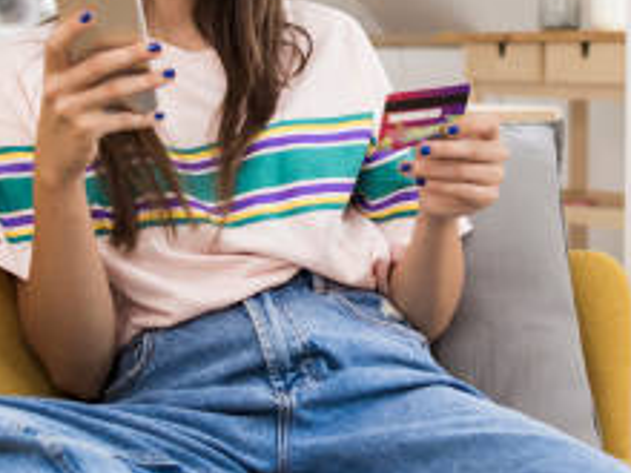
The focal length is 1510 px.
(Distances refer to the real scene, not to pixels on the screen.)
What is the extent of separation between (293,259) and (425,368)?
0.56 ft

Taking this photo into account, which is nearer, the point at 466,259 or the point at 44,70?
the point at 44,70

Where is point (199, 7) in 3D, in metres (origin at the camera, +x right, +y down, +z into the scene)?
(-0.13, -0.25, 1.67)

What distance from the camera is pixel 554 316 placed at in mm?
1729

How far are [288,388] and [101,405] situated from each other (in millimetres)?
171

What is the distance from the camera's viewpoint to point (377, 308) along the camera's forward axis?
1588 mm

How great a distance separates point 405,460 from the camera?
1359mm

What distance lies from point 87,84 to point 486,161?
0.40 m

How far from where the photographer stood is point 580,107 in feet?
14.3

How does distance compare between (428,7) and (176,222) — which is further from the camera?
(428,7)

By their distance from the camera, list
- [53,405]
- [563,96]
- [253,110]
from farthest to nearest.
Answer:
[563,96]
[253,110]
[53,405]

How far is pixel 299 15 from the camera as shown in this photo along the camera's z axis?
68.1 inches

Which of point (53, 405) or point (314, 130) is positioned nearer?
point (53, 405)

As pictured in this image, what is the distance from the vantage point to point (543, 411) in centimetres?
167

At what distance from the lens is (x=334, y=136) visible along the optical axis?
1.60 metres

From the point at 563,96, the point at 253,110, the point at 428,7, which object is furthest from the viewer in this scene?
the point at 428,7

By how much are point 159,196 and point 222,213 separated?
0.22ft

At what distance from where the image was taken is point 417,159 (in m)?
1.47

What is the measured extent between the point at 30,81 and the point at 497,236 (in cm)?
58

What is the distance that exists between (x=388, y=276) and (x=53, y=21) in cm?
45

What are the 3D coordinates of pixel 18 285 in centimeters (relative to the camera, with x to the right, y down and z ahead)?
(-30, 5, 156)

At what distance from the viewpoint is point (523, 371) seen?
1.69m

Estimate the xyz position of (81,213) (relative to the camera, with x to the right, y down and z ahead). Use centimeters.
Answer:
(-21, -2, 138)
